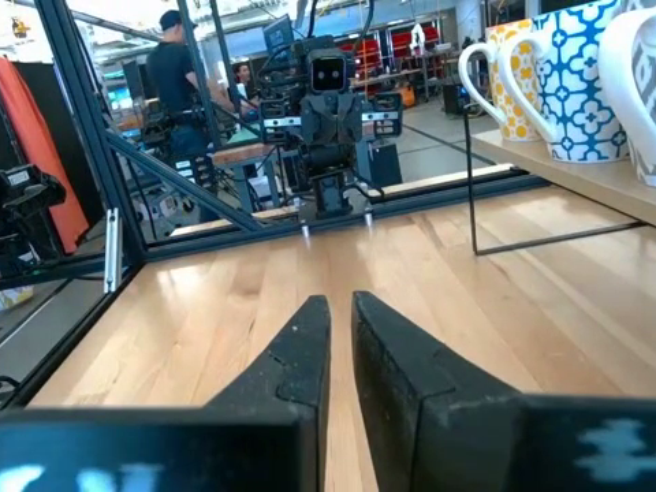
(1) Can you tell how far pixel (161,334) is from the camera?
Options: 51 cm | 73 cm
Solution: 51 cm
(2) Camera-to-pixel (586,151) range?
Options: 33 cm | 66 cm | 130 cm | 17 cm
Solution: 33 cm
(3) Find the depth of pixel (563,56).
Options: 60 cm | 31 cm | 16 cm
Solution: 31 cm
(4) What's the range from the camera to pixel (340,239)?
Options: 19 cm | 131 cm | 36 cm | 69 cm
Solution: 69 cm
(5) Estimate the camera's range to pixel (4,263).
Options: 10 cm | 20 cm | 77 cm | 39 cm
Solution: 77 cm
